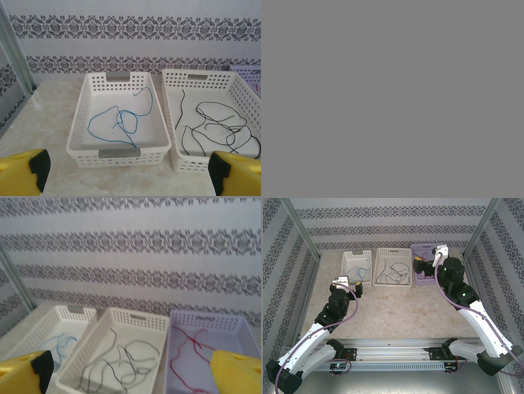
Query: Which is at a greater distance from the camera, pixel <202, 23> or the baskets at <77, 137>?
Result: Pixel <202, 23> is deeper.
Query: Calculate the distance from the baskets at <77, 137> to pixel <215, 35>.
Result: Roughly 53 centimeters in a straight line.
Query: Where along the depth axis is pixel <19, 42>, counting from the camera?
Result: It's about 54 centimeters away.
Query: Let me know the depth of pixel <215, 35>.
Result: Maybe 52 centimeters.
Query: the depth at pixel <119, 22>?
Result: That's 50 centimeters.
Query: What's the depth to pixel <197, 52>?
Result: That's 56 centimeters.
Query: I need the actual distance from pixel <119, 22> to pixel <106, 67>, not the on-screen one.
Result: 16 centimeters
